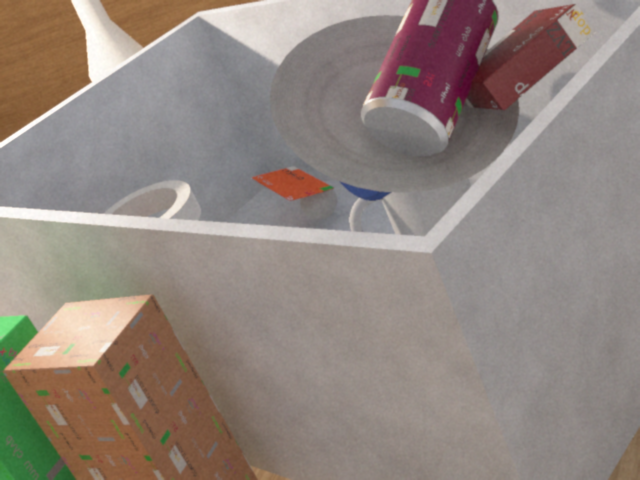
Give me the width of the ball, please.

3.7cm.

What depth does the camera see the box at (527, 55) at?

67.0cm.

